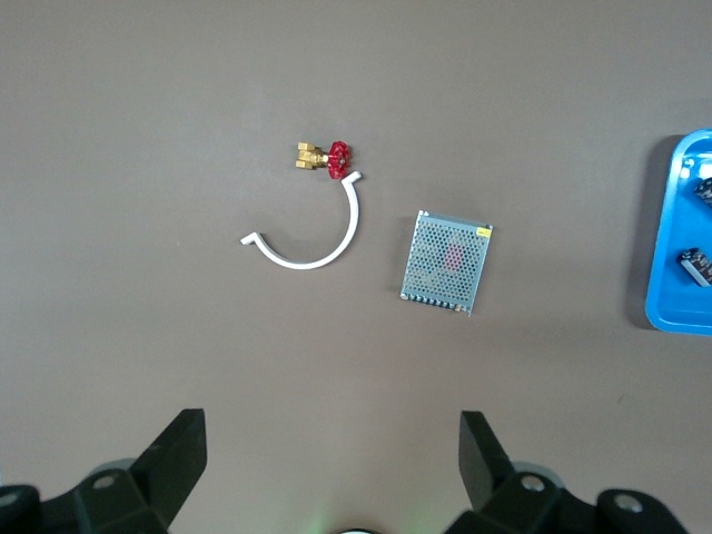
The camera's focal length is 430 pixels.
Would you say the point at (490,319) or the point at (525,501) is farther from the camera?
the point at (490,319)
Would you say the point at (366,516) or the point at (676,87) is farther from the camera?
the point at (366,516)
How far from the camera would you say the point at (98,121) is (centimetres)?
about 64.9 centimetres
How much distance separates the camera from the point at (318,515) (centimetres)?
about 71.4 centimetres
Distance, the point at (525,501) to the point at (318,515) (centimetres)?
about 71.8 centimetres
